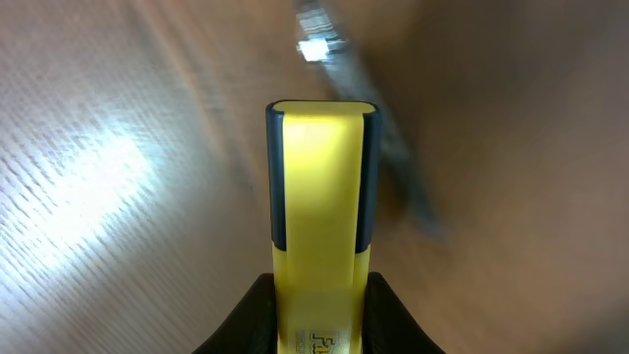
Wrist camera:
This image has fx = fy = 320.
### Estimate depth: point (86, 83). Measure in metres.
0.143 metres

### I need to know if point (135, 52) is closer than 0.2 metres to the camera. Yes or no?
yes

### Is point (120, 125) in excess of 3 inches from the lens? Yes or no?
yes

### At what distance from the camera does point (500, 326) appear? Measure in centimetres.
23.2 centimetres

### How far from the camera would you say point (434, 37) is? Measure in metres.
0.165 metres

